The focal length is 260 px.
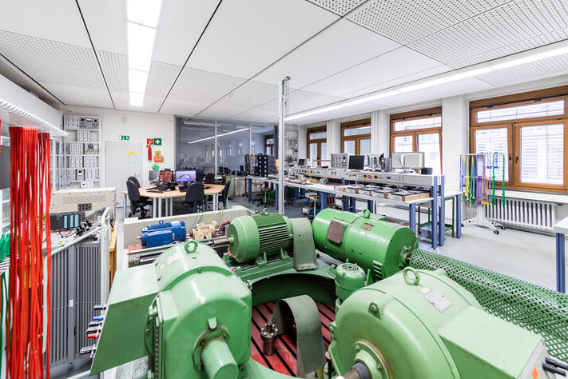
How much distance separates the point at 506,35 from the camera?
2.60 metres

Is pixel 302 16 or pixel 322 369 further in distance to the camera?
pixel 302 16

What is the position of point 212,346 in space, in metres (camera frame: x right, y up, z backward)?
(-0.24, -0.51, -0.88)

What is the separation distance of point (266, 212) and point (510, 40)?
10.3 ft

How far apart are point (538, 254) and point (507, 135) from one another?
2391mm

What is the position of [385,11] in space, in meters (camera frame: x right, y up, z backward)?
(0.85, 1.48, -2.15)

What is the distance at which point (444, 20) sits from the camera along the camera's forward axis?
2296 millimetres

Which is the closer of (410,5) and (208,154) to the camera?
(410,5)

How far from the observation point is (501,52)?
3.02 m

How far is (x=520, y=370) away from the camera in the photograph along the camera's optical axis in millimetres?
605

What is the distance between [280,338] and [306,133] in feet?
27.8

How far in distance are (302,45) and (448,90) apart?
3407mm

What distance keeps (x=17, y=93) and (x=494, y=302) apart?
17.9ft

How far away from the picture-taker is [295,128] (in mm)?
9665

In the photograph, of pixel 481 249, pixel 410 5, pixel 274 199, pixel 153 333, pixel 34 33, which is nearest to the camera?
pixel 153 333

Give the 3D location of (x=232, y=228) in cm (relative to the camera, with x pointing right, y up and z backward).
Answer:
(-42, -31, -213)

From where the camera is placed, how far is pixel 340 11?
2.16 metres

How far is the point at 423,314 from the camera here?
790mm

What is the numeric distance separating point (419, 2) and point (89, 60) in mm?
3629

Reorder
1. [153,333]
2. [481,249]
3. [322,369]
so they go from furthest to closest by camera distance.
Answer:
[481,249]
[322,369]
[153,333]

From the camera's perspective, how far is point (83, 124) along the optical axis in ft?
20.4

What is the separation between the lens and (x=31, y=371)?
0.81 m

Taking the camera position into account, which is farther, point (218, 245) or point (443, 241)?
point (443, 241)
